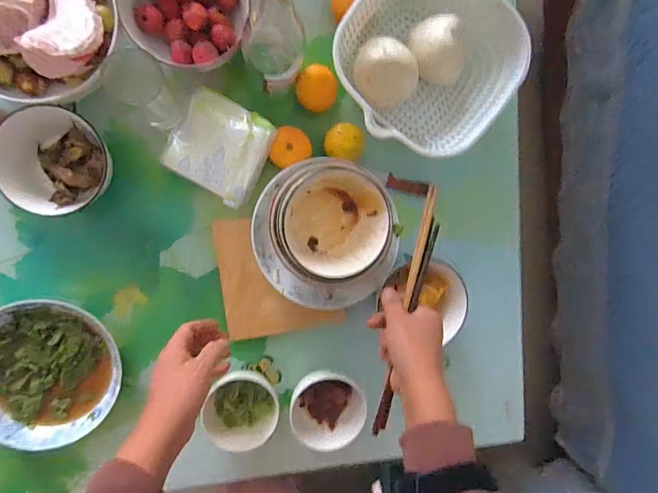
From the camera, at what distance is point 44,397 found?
0.530 metres

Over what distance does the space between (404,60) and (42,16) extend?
41.9 centimetres

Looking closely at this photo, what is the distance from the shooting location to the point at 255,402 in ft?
1.863

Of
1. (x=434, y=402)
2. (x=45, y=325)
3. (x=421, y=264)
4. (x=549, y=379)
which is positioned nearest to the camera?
(x=434, y=402)

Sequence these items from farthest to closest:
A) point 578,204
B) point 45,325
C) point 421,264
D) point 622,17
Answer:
1. point 578,204
2. point 622,17
3. point 45,325
4. point 421,264

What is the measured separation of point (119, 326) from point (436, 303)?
440mm

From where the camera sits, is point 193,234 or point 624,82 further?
point 624,82

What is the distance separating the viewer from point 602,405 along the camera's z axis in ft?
2.884

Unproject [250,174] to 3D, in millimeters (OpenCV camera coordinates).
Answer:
(-103, -95, 518)

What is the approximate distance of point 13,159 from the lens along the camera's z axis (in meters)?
0.467

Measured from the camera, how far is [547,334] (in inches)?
40.42

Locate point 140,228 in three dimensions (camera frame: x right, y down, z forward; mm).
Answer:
(-261, -25, 546)

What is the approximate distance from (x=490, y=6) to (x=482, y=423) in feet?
2.087

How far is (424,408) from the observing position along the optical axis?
14.97 inches

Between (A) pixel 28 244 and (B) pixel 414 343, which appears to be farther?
(A) pixel 28 244

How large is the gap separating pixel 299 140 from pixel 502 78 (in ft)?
0.953

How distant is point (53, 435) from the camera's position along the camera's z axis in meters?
0.519

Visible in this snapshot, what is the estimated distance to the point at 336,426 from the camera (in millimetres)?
584

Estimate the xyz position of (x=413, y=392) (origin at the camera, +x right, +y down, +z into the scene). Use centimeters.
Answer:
(8.0, 14.0, 38.9)

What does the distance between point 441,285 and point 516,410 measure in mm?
270

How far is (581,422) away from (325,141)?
2.888ft

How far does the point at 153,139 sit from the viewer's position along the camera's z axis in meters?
0.527

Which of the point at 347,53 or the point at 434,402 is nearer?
the point at 434,402
